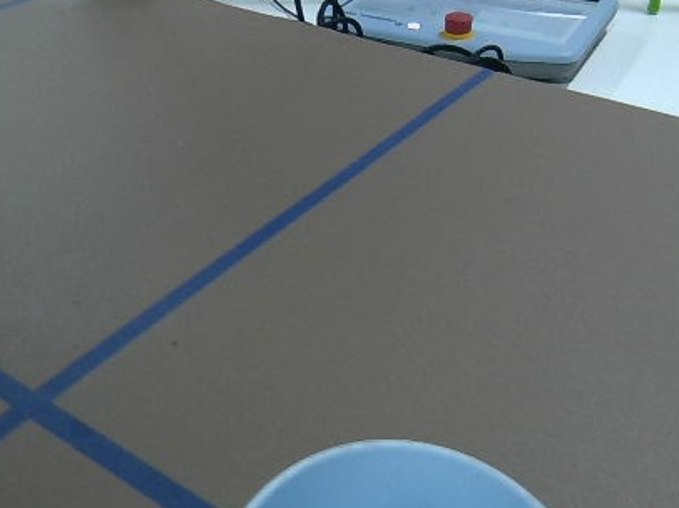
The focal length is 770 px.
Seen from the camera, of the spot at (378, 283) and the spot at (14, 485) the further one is the spot at (378, 283).
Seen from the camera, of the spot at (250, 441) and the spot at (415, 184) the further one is the spot at (415, 184).
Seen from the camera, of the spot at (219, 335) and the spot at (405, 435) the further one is the spot at (219, 335).
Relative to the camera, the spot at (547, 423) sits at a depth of 290 millimetres.
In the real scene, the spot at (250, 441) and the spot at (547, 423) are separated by 112 millimetres, point to point.
